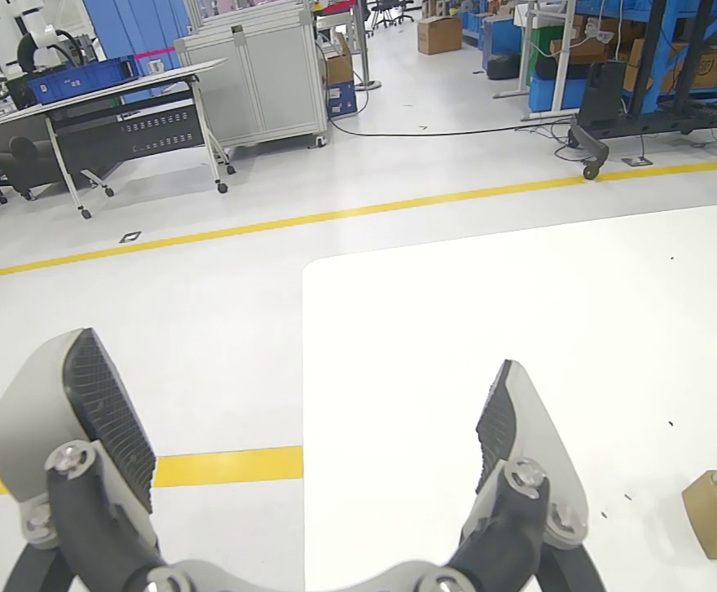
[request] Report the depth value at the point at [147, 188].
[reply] Around 295.8 centimetres.
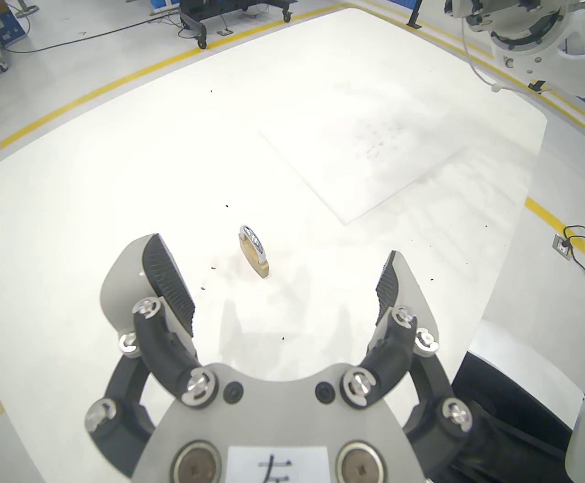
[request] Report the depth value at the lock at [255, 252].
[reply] Around 20.1 centimetres.
